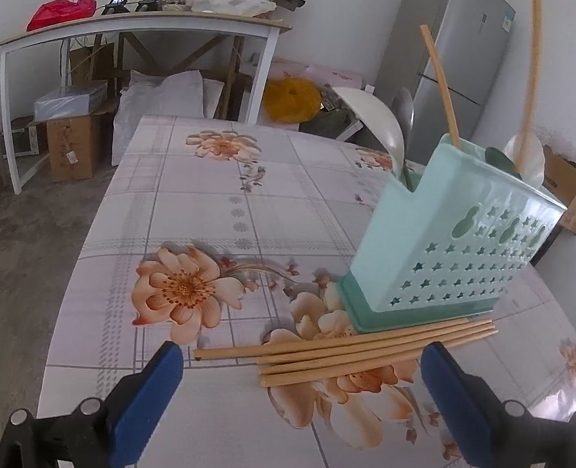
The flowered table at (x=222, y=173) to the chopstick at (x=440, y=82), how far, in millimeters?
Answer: ~258 millimeters
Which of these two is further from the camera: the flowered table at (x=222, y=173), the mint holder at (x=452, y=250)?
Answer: The flowered table
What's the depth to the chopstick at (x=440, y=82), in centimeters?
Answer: ~16.6 centimeters
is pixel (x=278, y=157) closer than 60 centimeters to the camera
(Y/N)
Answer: Y
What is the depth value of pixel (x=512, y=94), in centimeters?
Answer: ~134.7 centimeters
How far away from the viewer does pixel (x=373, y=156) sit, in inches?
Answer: ~21.5 inches
